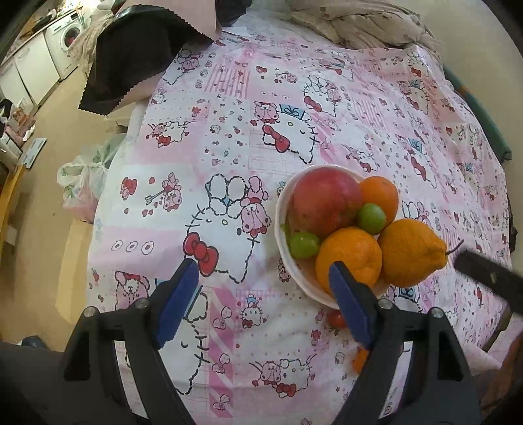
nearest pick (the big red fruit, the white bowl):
the big red fruit
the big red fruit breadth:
76 millimeters
